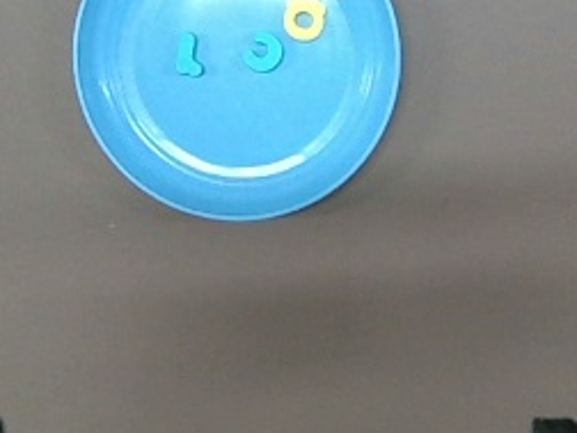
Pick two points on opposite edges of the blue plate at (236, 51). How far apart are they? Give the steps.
Real size ≈ 19.7 cm
Edges: (74, 56), (399, 56)
Apparent size = 399 − 74 = 325 px
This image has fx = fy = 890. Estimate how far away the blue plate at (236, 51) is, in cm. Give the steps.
Distance from the camera = focal length × real size / apparent size = 890 × 19.7 / 325 = 53.9 cm
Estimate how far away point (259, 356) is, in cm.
57.8
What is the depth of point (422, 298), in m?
0.570
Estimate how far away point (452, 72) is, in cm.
55.3
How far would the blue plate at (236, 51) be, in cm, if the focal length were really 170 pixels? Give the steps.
Distance from the camera = focal length × real size / apparent size = 170 × 19.7 / 325 = 10.3 cm
